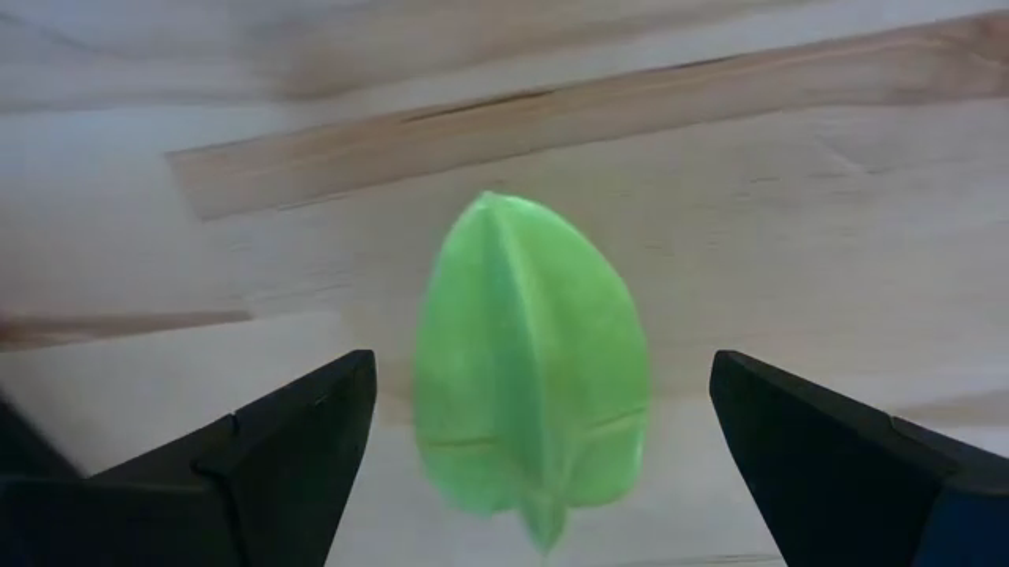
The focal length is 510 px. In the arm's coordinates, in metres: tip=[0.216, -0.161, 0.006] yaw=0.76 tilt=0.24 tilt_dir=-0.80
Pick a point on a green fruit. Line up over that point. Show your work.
Green fruit: at (530, 370)
Where the gripper would land: (555, 377)
Error right in the picture ≈ -0.006 m
Error up in the picture ≈ 0.011 m
Picture right, in the arm's axes = (cos(yaw), sin(yaw)) = (cos(0.76), sin(0.76)) = (0.725, 0.689)
Picture up, in the arm's axes = (-sin(yaw), cos(yaw)) = (-0.689, 0.725)
Move = error right · picture right + error up · picture up = -0.006 · (0.725, 0.689) + 0.011 · (-0.689, 0.725) = (-0.012, 0.004) m
Target = tip + move = (0.216, -0.161) + (-0.012, 0.004) = (0.204, -0.157) m
Length of the move = √((-0.012)² + 0.004²) = 0.013 m
Already lined up (within 0.02 m)? 0.013 < 0.02, so yes
